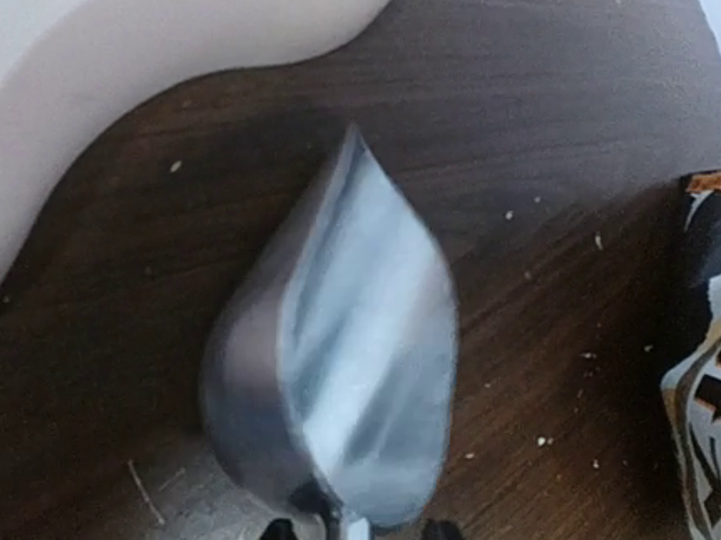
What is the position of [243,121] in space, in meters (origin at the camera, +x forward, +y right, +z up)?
(0.154, -0.033, 0.042)

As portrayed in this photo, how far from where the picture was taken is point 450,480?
0.586 ft

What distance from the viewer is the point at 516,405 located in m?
0.202

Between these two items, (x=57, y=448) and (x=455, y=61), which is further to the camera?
(x=455, y=61)

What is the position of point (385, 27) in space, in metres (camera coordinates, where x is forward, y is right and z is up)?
(0.193, 0.009, 0.089)

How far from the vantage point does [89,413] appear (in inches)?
4.69

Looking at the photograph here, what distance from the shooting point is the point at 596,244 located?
252 millimetres

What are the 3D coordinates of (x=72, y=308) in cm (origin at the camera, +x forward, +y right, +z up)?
(12.1, -6.8, -0.9)

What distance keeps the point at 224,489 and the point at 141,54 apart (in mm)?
108

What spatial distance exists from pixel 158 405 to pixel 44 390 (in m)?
0.028

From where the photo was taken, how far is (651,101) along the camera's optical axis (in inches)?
12.77

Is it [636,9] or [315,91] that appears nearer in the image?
[315,91]

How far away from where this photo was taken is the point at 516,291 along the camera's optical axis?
0.211 meters

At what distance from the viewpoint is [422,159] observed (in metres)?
0.192

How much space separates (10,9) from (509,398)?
7.57 inches

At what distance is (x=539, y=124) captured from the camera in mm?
239

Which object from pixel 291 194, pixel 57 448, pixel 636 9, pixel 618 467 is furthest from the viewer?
pixel 636 9

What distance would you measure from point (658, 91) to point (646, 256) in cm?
13.6

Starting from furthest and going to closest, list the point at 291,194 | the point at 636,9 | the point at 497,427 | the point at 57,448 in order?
the point at 636,9
the point at 497,427
the point at 291,194
the point at 57,448

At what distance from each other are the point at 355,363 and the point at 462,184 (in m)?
0.112

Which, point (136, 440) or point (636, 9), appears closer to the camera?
point (136, 440)

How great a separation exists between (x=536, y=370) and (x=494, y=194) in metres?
0.071

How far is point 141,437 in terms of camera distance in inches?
4.93
